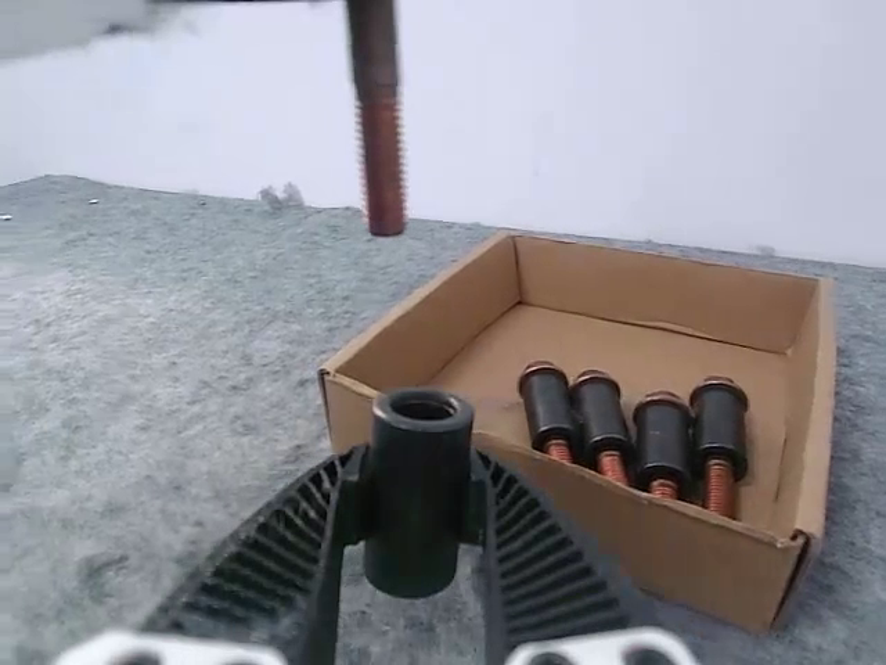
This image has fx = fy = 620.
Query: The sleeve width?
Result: ~1.9 centimeters
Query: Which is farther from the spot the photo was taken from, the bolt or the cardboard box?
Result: the cardboard box
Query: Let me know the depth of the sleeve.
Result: ~10.9 centimeters
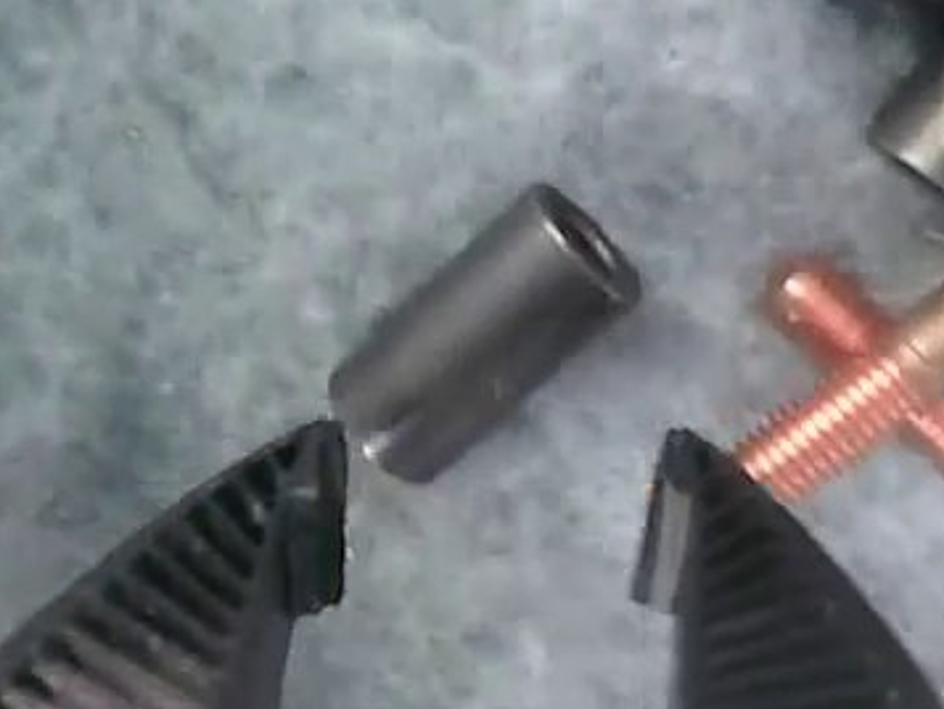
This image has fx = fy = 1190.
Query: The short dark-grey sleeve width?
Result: ~1.7 centimeters
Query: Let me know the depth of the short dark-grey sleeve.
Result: ~13.4 centimeters
